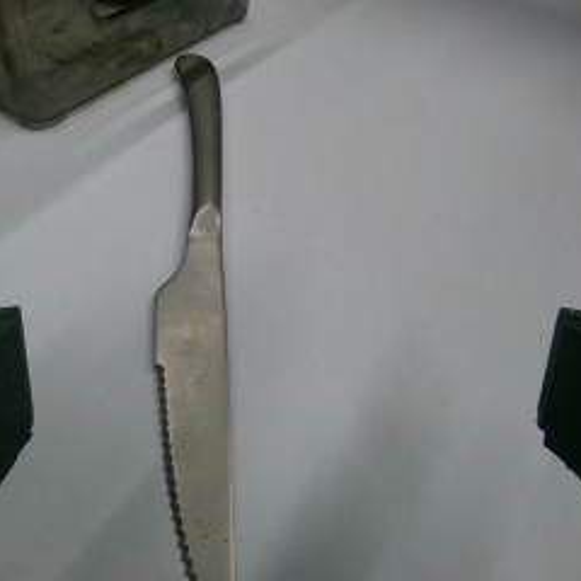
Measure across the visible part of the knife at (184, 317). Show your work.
Actual size ~ 2.1 cm
Edge pixels: (152, 318), (225, 316)
Size in the image = sqrt((225 - 152)**2 + (318 - 316)**2) = 73 px
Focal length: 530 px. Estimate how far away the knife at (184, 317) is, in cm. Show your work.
Distance from the camera = focal length * actual size / size in the image = 530 * 2.1 / 73 = 15.2 cm
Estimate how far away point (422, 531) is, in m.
0.126
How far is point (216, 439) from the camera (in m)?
0.134
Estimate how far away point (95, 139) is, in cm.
20.8
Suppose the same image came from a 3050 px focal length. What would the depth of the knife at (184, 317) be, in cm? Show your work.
Distance from the camera = focal length * actual size / size in the image = 3050 * 2.1 / 73 = 87.7 cm
